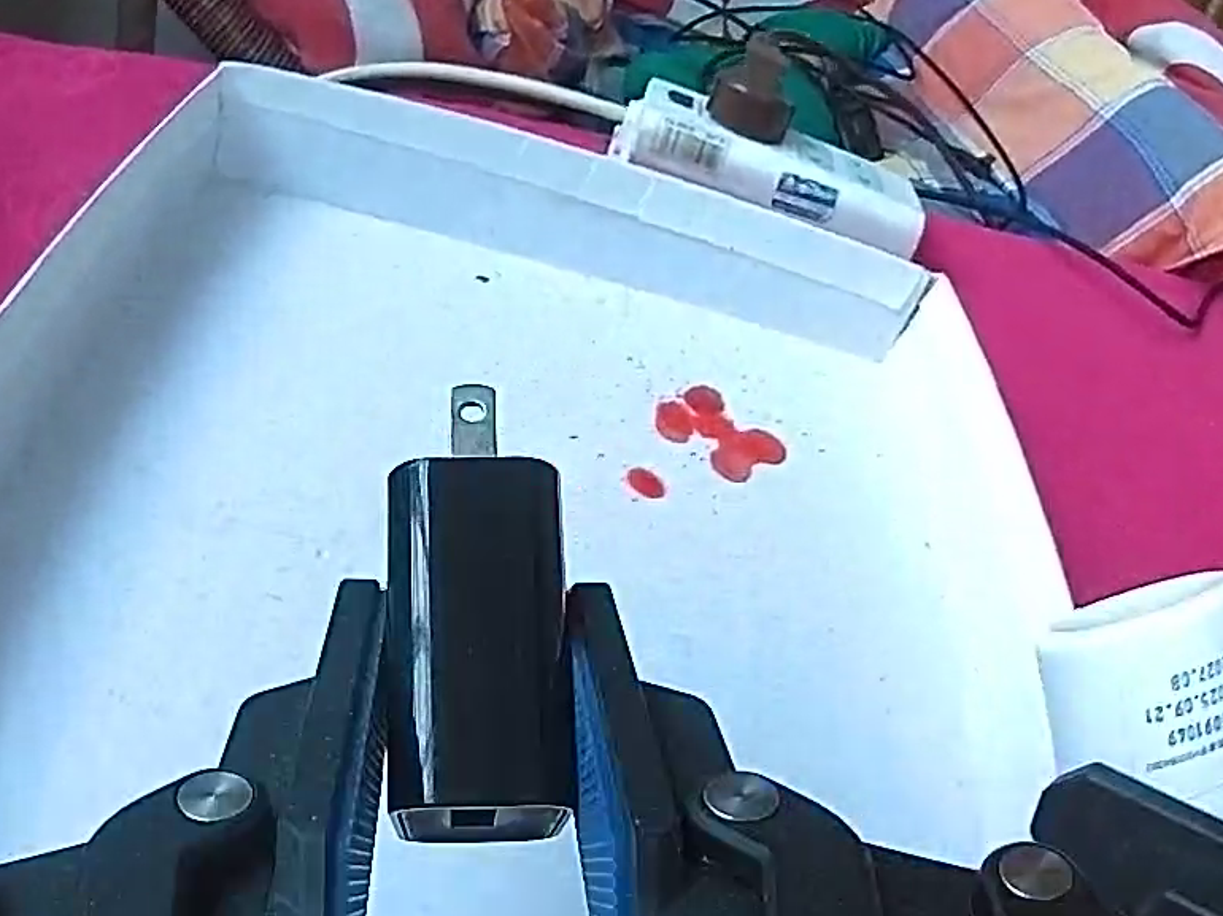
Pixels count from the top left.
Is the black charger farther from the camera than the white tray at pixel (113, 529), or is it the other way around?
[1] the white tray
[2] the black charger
1
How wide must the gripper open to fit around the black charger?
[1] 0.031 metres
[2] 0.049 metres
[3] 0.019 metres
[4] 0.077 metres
3
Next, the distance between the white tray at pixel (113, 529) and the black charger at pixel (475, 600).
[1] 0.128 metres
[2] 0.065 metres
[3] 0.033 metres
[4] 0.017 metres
1
